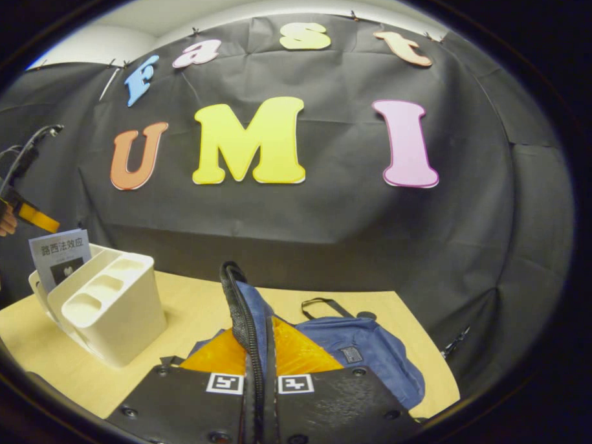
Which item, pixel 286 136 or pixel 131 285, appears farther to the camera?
pixel 286 136

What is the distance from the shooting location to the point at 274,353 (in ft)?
0.275

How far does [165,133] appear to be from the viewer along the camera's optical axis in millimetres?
615

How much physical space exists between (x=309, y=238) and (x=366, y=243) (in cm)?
17.3

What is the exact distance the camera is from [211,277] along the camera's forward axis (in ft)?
2.221

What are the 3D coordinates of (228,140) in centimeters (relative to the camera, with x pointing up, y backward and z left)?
(29.6, -60.4, 19.8)

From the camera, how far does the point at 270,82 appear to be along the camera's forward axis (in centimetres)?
56.8

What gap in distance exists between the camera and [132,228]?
666 mm

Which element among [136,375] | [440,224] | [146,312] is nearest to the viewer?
[136,375]

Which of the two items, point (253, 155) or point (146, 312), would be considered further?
point (253, 155)

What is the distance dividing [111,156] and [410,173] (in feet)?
3.660

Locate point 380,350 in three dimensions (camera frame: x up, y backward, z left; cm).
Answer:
(-25.9, -30.5, -17.3)

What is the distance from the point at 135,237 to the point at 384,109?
1.039m

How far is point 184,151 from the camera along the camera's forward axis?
619 mm

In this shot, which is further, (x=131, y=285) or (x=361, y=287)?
(x=361, y=287)

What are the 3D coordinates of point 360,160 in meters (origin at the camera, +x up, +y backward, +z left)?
(0.200, -0.573, -0.190)

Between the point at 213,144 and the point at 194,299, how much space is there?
0.554m

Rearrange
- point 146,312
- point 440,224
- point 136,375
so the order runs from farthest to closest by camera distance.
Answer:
point 440,224 → point 146,312 → point 136,375

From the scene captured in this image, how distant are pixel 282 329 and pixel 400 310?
23.16 inches

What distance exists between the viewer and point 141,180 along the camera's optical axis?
633mm

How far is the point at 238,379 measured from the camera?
2.18 inches

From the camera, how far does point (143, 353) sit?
10.65 inches

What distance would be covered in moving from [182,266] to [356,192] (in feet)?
2.140
